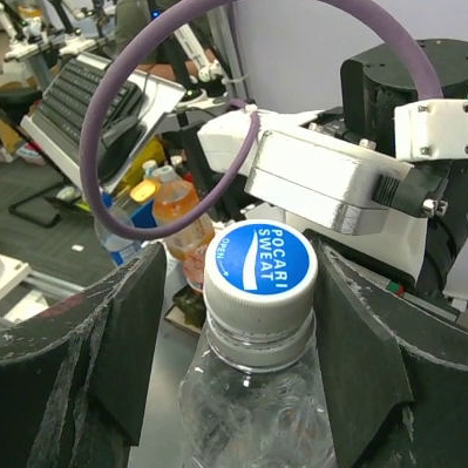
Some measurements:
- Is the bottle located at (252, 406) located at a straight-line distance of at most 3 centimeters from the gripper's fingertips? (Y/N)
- N
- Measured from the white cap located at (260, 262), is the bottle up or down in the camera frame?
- Down
